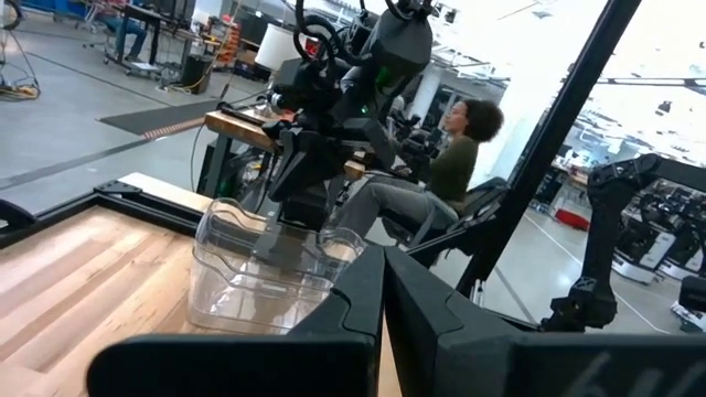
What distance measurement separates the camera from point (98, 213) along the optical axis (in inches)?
25.55

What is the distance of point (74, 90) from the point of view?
3877 millimetres

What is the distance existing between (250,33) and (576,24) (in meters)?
4.290

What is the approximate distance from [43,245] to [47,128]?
3.192 meters

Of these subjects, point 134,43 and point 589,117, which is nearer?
point 589,117

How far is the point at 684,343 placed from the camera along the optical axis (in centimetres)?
3.5

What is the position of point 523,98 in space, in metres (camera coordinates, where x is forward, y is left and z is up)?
(4.828, -2.288, 1.397)

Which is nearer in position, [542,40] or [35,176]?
[35,176]

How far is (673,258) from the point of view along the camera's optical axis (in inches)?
181.29

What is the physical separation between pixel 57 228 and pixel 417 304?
708 mm

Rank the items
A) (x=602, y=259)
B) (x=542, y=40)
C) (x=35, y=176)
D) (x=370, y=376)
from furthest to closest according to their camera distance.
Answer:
(x=542, y=40) → (x=35, y=176) → (x=602, y=259) → (x=370, y=376)

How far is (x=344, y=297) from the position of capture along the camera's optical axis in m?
0.071

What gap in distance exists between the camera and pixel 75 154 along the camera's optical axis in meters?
2.657

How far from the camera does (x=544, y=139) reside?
605mm

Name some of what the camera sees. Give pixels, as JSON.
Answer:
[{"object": "person", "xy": [457, 154]}]

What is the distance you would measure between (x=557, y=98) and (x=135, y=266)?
2.426 feet

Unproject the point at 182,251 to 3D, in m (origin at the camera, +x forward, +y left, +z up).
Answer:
(0.638, 0.310, -0.091)

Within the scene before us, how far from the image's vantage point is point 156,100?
14.893 feet
